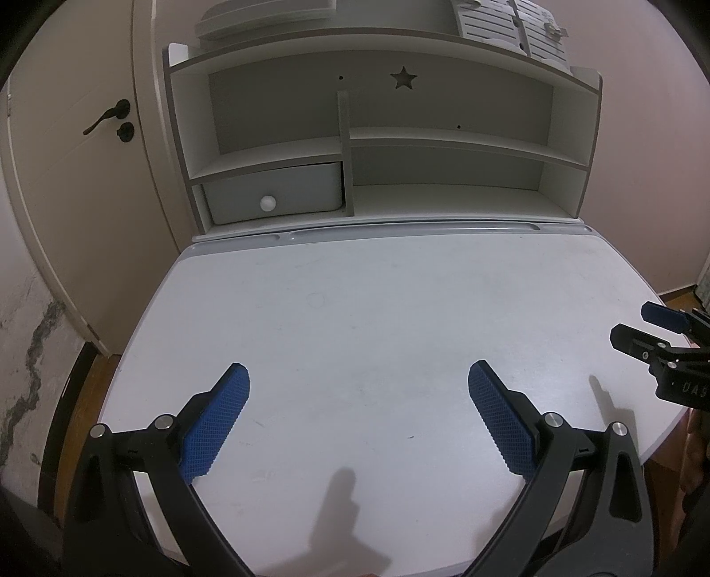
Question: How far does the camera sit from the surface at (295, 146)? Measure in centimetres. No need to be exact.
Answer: 42 centimetres

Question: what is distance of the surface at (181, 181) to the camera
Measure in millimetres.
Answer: 342 millimetres

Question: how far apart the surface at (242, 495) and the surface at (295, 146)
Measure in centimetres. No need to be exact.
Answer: 48 centimetres

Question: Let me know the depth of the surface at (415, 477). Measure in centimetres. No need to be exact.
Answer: 15 centimetres

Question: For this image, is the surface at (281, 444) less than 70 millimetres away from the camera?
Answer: No

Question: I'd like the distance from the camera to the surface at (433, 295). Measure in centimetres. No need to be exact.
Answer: 28 centimetres

